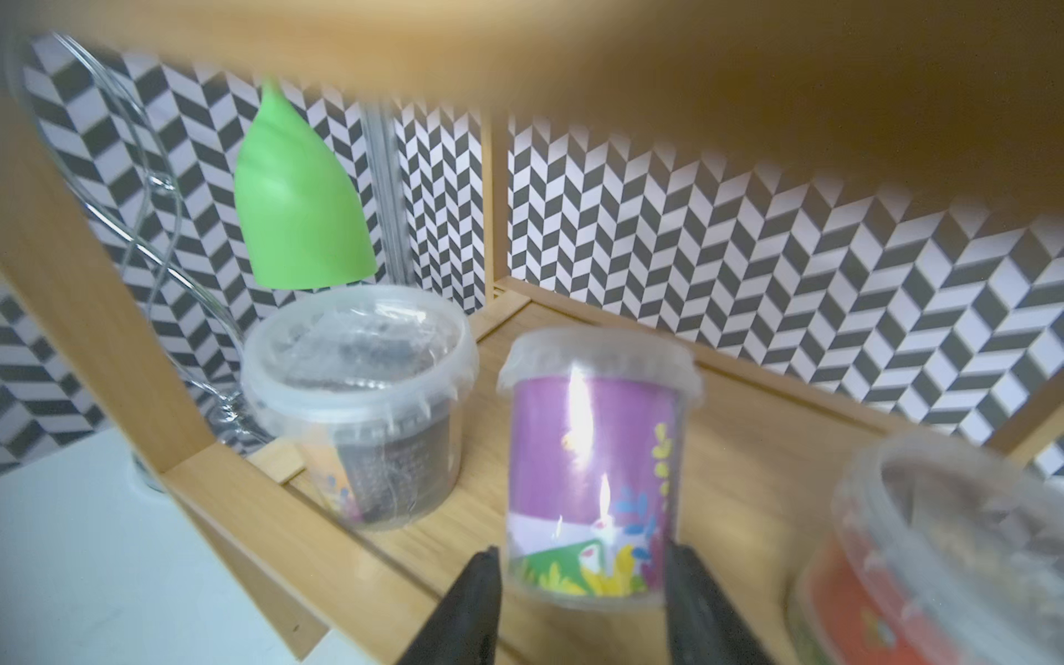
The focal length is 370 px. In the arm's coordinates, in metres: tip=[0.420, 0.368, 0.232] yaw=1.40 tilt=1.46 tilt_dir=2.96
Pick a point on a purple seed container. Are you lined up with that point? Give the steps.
Purple seed container: pixel (596, 465)
Going straight down, the gripper lands at: (564, 560)
Offset right in the picture: about 0.005 m
Offset up in the picture: about 0.012 m
Picture right, in the arm's axes = (cos(yaw), sin(yaw)) = (cos(1.40), sin(1.40)) = (0.170, 0.985)
Picture up, in the arm's axes = (-sin(yaw), cos(yaw)) = (-0.985, 0.170)
Move = offset right * picture right + offset up * picture up = 0.005 * (0.170, 0.985) + 0.012 * (-0.985, 0.170) = (-0.011, 0.007) m
Target = tip + move = (0.420, 0.368) + (-0.011, 0.007) = (0.409, 0.375) m
Distance to move = sqrt((-0.011)^2 + 0.007^2) = 0.013 m
Lined up (within 0.02 m)? 0.013 < 0.02, so yes
